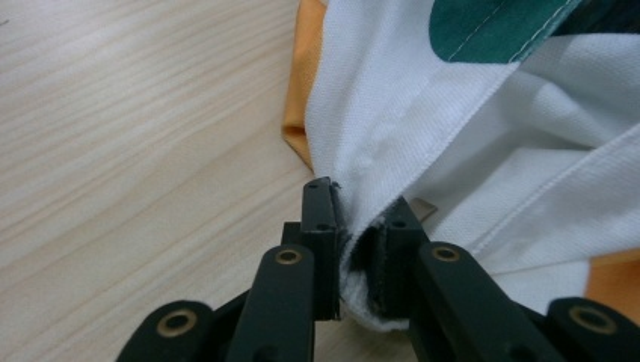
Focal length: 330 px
Who is nearer to the camera, pixel (494, 335) or pixel (393, 228)?

pixel (494, 335)

Could you tell me how far apart pixel (393, 228) and pixel (438, 335) really are?

about 1 in

Roughly how far is pixel (509, 260) from pixel (252, 305) in the actual scene?

about 3 in

I want to know how far pixel (252, 305) is from the camera.

about 2 in

Find the depth of pixel (491, 225).

about 4 in

Tell me how far into the scene pixel (509, 260) sits, measured from the camera.

about 4 in

